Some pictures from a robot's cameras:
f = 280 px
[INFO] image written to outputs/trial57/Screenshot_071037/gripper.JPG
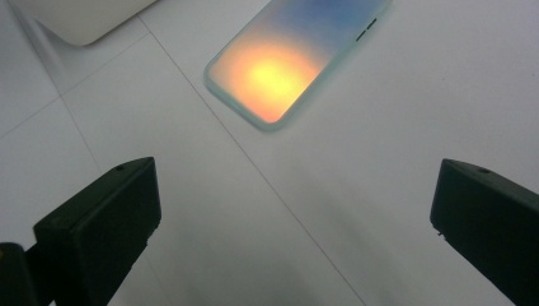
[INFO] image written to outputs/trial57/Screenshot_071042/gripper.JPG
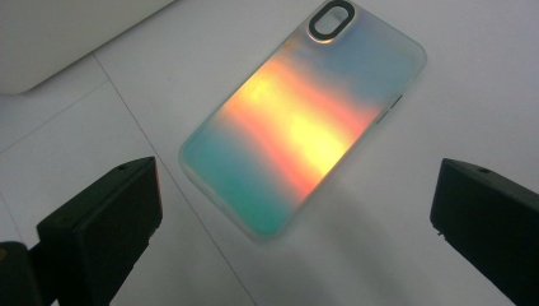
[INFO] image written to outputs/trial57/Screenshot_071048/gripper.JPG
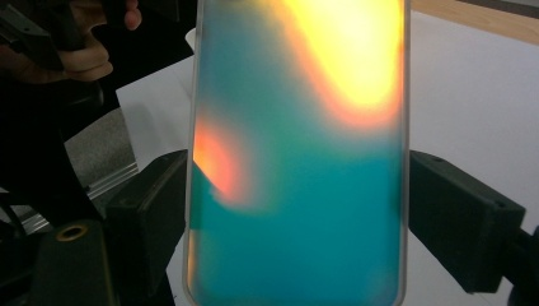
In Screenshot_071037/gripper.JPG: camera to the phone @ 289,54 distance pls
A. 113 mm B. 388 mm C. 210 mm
C
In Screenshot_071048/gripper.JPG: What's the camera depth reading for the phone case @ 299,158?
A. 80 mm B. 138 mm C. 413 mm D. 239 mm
A
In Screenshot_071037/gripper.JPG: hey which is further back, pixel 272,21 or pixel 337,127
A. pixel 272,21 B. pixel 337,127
A
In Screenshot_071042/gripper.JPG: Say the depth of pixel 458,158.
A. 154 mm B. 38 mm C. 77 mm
A
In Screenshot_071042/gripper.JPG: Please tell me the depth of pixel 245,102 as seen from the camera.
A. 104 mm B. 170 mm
B
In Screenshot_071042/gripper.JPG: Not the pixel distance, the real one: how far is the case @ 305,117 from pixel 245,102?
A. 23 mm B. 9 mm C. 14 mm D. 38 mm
D
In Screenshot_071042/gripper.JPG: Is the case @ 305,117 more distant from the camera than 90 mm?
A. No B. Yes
B
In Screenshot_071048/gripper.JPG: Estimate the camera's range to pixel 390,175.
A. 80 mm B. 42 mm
A
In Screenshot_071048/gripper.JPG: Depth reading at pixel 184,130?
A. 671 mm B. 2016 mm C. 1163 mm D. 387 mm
D
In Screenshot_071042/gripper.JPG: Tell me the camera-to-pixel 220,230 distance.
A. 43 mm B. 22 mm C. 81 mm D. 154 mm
D
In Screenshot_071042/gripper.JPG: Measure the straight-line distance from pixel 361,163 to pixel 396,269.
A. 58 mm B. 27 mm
A
